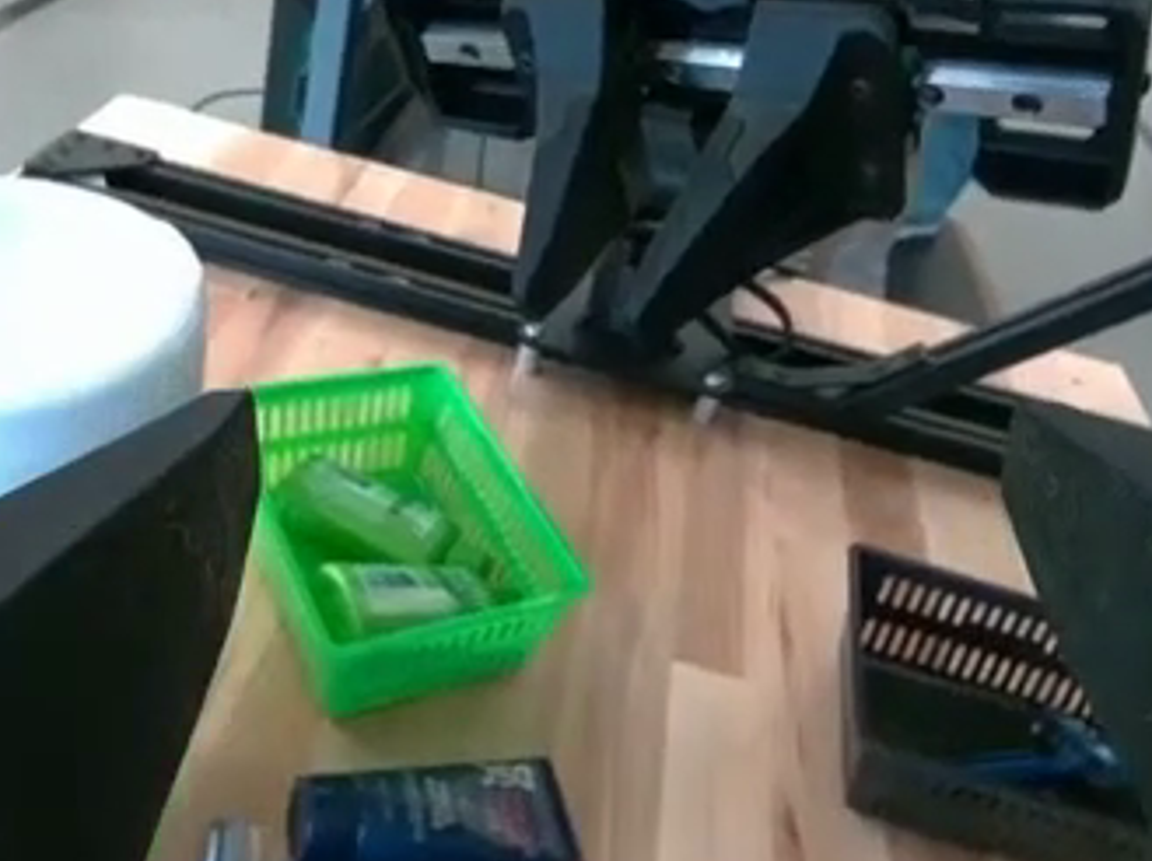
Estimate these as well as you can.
Between the green basket and the green bottle at [379, 596], the greater distance from the camera belongs to the green basket.
In the real scene, the green basket at [390, 418] and the green bottle at [379, 596] are separated by 0.136 m, point to point.
The width across the green basket works out to 0.118 m.
